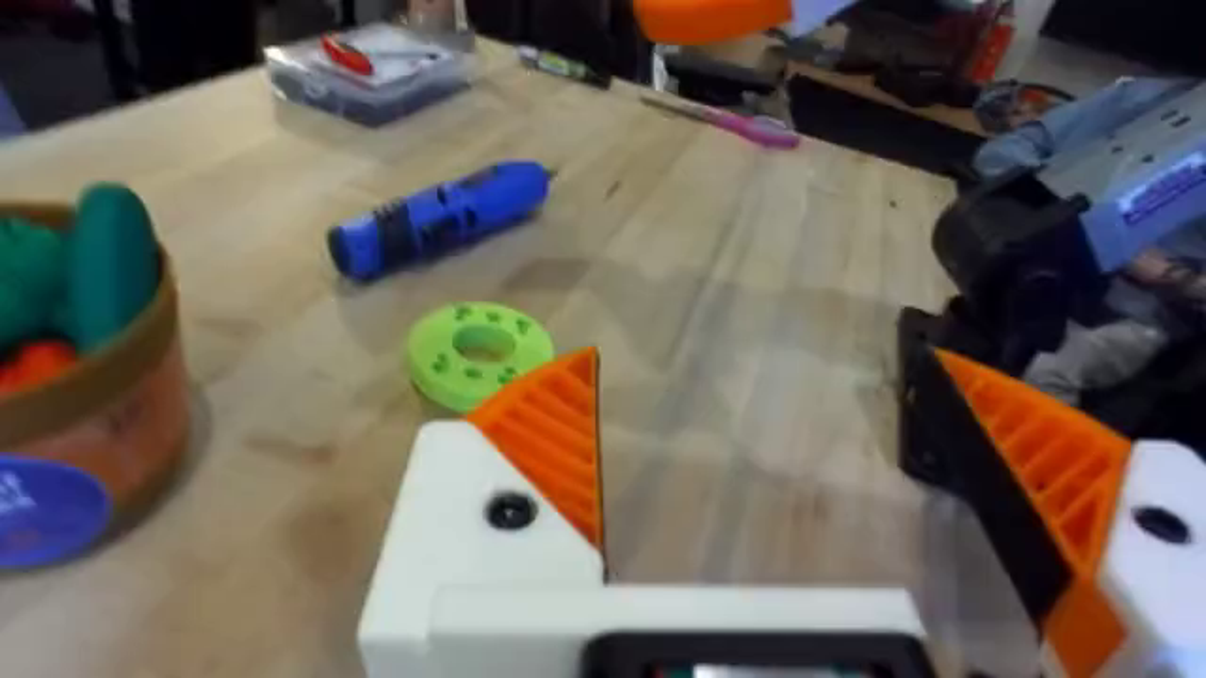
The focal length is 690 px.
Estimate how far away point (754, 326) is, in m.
0.526
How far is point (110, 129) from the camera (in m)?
0.587
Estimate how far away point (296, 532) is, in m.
0.318
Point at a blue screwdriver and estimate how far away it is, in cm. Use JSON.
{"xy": [438, 213], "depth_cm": 50.3}
